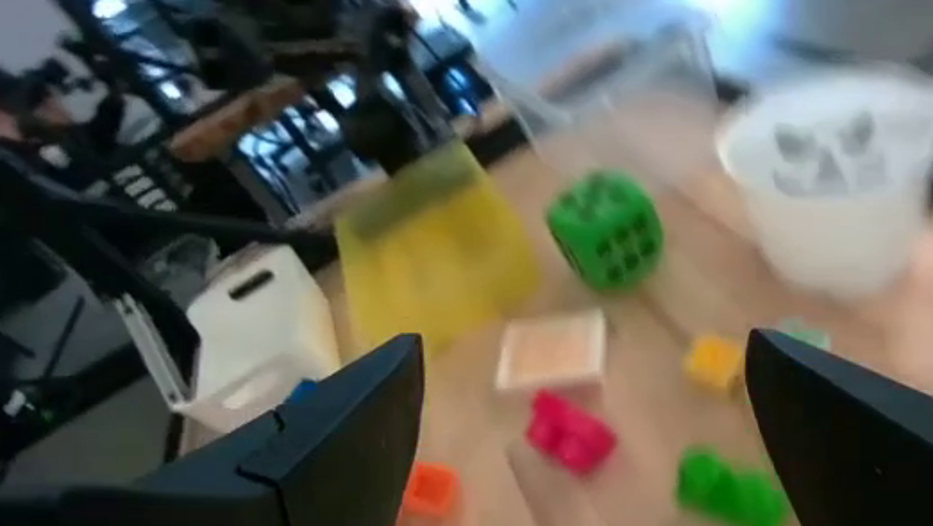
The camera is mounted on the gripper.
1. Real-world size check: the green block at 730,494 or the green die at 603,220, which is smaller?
the green block
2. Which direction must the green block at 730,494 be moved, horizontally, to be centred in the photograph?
left
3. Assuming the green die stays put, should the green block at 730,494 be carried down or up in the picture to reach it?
up
